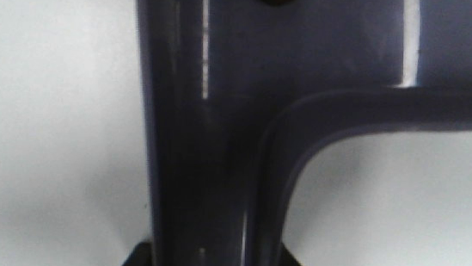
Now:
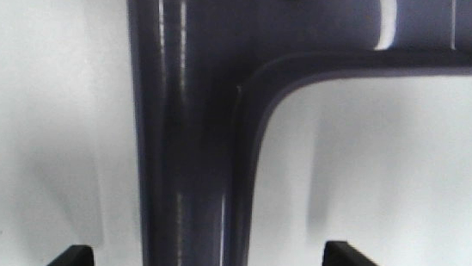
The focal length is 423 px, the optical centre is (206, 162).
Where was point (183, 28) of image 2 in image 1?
moved
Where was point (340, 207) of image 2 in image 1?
out of view
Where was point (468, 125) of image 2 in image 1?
out of view
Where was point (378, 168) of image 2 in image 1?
out of view
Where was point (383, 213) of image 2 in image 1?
out of view
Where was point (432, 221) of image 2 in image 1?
out of view
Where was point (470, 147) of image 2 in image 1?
out of view
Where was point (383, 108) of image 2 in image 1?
out of view
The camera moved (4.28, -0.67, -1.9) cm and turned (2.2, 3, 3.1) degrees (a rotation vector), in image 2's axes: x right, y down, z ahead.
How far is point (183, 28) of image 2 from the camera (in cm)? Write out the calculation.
In image 1: it moved, so can't triangulate
Depth: about 11.4 cm
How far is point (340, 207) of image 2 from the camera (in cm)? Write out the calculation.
In image 1: out of view, so can't triangulate
Depth: about 14.0 cm
